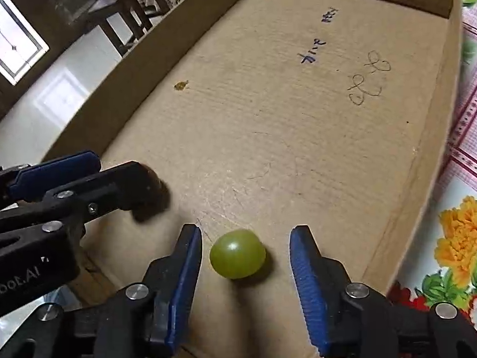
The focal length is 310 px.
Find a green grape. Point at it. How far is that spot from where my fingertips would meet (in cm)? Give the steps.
Where the fingertips would meet: at (245, 239), depth ~ 12.9 cm
Green grape: at (238, 253), depth ~ 12.4 cm
Forward = object depth - fingertip depth = 12.4 - 12.9 = -0.5 cm
Right of the fingertips ~ -0.3 cm
Down from the fingertips ~ 0.5 cm
Distance = sqrt(forward**2 + right**2 + down**2) = sqrt((-0.5)**2 + (-0.3)**2 + 0.5**2) = 0.8 cm
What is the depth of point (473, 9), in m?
0.189
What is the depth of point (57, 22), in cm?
231.3
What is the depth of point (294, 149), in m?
0.167
